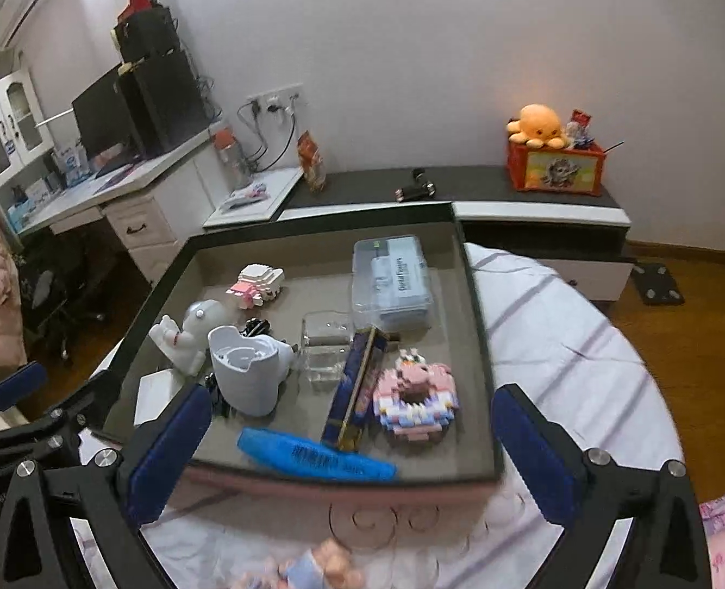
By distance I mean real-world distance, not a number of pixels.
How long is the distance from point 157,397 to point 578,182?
1.193 m

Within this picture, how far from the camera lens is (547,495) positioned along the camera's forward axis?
2.59 inches

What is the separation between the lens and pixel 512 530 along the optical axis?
141mm

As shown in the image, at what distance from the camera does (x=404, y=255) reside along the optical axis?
0.276 m

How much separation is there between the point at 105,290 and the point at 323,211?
177.4 cm

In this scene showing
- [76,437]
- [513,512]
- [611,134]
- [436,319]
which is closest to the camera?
[76,437]

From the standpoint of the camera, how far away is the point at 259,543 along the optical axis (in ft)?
0.517

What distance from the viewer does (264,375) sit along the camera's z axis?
20.1cm

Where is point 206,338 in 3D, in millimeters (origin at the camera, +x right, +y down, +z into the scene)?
(-125, 36, 248)

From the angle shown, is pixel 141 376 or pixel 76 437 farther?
pixel 141 376

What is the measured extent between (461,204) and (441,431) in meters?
0.877

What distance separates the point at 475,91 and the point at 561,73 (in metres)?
0.337

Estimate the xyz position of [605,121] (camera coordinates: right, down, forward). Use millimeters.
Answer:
(920, -642, 885)

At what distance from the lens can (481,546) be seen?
139 millimetres

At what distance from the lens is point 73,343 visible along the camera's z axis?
1.447m

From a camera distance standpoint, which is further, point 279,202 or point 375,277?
point 279,202

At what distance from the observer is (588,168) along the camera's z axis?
2.787ft
